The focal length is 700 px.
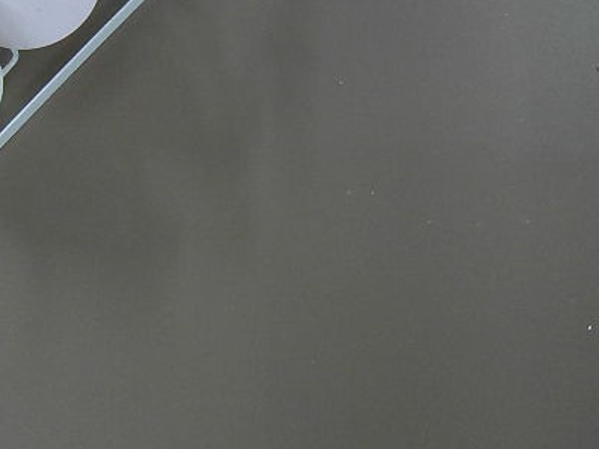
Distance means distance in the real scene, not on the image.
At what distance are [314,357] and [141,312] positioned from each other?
109mm

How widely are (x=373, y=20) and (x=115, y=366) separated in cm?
27.6

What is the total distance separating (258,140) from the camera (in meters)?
0.447

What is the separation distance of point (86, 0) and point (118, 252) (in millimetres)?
152

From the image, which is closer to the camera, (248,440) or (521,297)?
(248,440)

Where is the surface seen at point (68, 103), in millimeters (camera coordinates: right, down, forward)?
(-144, -76, 436)

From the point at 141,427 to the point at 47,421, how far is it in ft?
0.176

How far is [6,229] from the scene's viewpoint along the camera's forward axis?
42.2 cm

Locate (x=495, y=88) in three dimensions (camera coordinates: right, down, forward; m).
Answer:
(0.132, -0.092, 0.469)

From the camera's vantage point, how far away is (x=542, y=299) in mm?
456

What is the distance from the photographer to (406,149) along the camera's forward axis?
457mm

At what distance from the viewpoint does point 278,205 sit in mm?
443

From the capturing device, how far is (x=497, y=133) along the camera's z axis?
0.465m

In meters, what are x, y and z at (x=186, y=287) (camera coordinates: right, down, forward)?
(-0.069, 0.038, 0.431)

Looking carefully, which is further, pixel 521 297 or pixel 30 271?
pixel 521 297

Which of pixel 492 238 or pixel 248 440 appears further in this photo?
pixel 492 238

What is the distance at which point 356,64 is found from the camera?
0.460 meters

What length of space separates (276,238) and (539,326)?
0.177 meters

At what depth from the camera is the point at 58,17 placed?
34.1 cm

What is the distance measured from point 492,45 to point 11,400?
0.378 meters

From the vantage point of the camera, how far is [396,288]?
1.462ft
